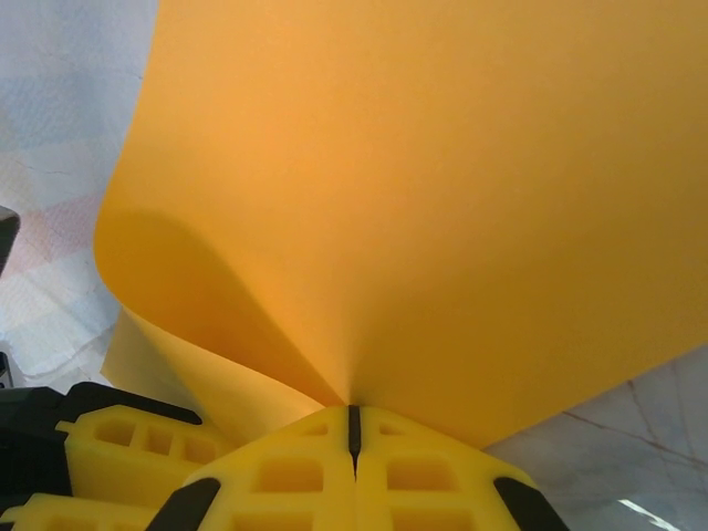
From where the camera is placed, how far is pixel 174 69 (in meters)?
0.082

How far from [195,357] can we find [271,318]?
0.044 meters

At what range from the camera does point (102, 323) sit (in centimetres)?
16.7

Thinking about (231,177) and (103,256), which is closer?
(231,177)

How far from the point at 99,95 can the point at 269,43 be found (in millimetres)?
59

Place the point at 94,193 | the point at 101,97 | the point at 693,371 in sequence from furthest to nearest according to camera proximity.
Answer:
the point at 94,193 → the point at 101,97 → the point at 693,371

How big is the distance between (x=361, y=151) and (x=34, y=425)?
11.2 cm

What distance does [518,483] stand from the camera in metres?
0.061

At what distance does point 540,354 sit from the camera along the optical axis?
62 millimetres

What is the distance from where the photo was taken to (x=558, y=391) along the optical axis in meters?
0.063

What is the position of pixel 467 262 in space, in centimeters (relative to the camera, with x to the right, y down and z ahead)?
(1.7, -0.1, 6.3)

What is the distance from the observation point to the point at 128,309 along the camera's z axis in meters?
0.137

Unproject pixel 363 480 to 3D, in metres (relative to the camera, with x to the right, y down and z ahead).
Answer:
(0.002, 0.031, 0.062)

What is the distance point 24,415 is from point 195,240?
0.069 meters

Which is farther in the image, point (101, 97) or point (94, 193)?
point (94, 193)

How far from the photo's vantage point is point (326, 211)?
7.4 cm

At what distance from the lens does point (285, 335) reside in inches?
3.75
